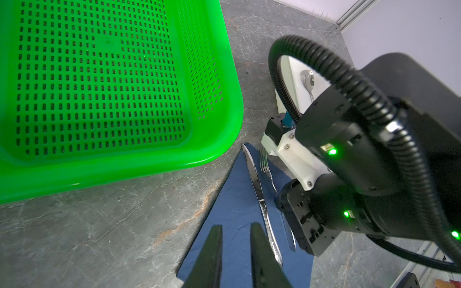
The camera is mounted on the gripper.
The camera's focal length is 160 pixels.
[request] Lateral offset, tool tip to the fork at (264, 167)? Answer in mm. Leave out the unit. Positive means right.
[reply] +59
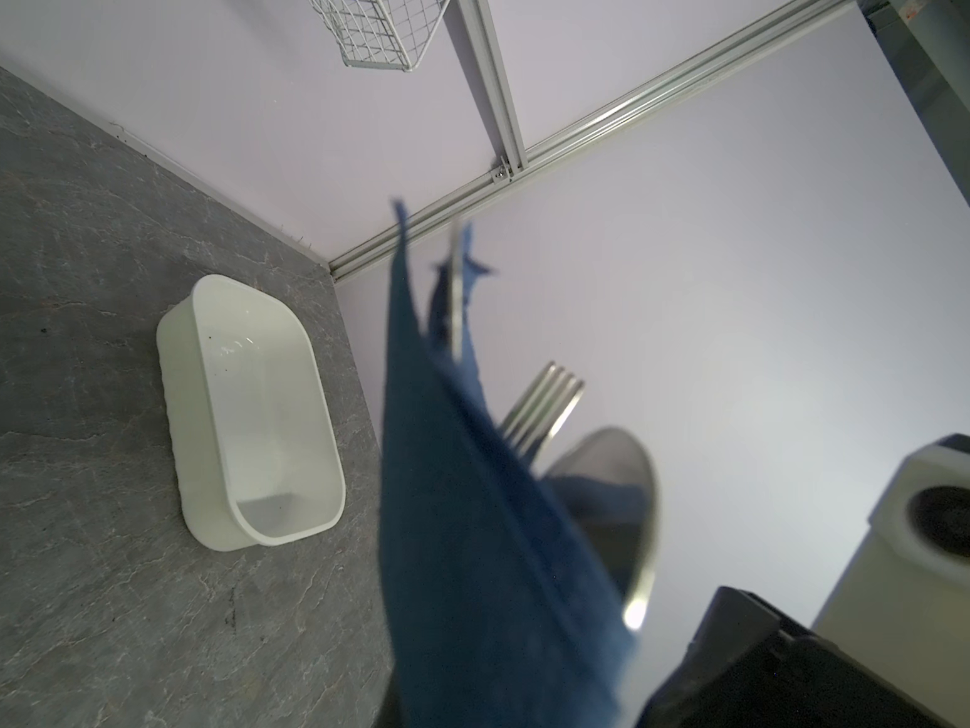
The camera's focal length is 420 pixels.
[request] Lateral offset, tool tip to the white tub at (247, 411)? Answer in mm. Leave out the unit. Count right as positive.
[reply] -218
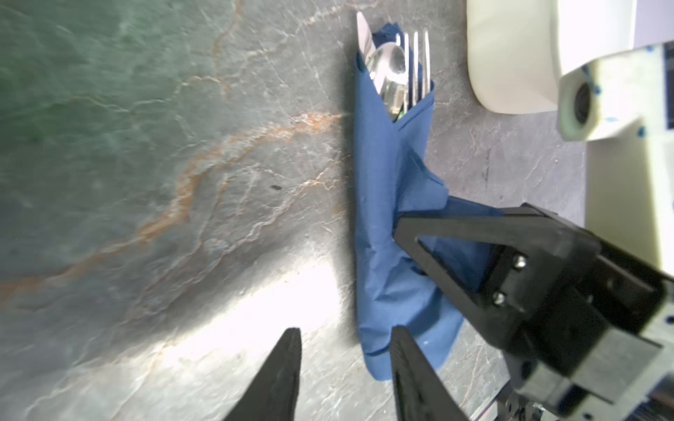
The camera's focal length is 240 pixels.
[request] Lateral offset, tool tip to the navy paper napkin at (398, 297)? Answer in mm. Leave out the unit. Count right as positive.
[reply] +36
